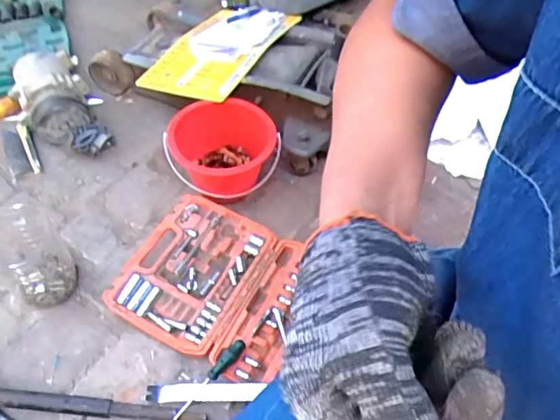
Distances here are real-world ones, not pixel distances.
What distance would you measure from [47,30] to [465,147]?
3.043ft

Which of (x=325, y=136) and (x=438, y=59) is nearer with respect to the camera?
(x=438, y=59)

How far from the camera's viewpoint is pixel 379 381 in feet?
0.615

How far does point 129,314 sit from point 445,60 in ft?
1.950

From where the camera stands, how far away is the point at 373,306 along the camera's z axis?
198 mm

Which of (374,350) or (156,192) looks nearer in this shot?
(374,350)

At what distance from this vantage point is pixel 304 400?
0.209 m

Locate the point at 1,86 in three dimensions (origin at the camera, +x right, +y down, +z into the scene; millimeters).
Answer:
(-562, -249, 1007)

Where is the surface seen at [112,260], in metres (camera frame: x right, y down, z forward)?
(-0.277, 0.084, 0.828)

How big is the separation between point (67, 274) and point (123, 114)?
355 millimetres

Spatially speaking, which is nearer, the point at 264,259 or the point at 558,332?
the point at 558,332

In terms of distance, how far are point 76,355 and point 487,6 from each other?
0.694m

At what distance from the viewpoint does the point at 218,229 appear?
82.8cm

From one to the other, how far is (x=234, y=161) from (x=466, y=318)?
666 millimetres

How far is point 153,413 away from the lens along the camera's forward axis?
687mm

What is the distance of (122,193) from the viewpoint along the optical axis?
2.945ft

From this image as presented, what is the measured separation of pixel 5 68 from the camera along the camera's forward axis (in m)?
1.041

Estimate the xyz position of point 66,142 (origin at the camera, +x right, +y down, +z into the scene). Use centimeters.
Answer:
(-39.7, -12.5, 92.8)

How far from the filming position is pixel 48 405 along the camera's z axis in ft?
2.198

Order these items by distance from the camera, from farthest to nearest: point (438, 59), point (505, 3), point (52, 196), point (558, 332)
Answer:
point (52, 196), point (438, 59), point (505, 3), point (558, 332)

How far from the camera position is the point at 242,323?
752 mm

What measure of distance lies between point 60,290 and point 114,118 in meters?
0.368

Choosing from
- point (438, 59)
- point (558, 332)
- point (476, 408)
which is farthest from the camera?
point (438, 59)
